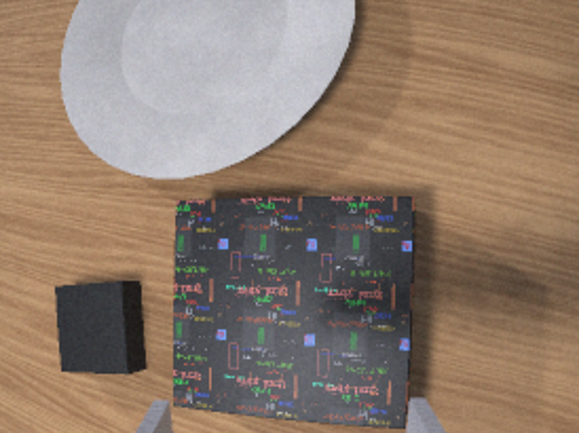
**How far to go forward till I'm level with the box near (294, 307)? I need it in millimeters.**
127

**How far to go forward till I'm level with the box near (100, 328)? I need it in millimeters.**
182

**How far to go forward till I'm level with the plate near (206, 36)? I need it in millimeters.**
229

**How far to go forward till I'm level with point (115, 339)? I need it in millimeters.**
177

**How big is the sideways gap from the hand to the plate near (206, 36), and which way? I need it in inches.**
2.5 left

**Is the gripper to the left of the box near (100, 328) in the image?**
No

